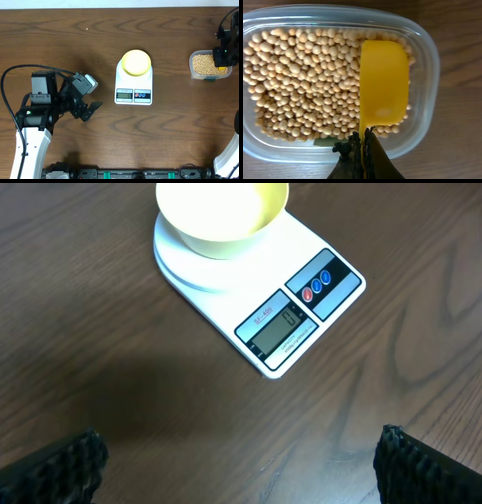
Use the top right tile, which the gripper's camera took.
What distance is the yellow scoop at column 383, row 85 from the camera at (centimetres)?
around 9.9 centimetres
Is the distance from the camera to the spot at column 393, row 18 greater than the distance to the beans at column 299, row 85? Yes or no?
no
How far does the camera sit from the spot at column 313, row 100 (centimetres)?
around 13.8 centimetres
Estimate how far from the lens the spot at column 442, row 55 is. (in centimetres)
around 19.2 centimetres
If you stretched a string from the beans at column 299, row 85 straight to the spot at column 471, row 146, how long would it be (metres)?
around 0.254 metres
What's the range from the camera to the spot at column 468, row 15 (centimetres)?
around 18.1 centimetres
